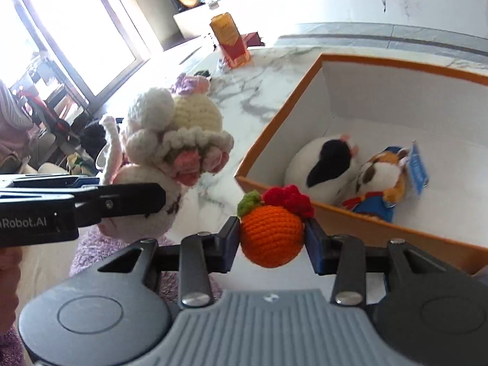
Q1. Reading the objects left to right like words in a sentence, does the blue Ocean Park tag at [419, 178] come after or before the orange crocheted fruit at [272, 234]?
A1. after

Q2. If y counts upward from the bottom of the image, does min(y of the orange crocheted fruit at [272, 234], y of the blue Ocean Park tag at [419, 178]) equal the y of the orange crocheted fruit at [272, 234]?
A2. yes

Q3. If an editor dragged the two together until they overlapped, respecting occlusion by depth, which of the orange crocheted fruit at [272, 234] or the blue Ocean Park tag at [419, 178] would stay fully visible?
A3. the orange crocheted fruit

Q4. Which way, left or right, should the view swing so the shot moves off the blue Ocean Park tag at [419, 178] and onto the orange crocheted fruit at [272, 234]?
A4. left

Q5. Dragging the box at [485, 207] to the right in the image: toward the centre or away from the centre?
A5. away from the centre

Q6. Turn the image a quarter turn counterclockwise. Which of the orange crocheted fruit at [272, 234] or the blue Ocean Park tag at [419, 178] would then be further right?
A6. the orange crocheted fruit

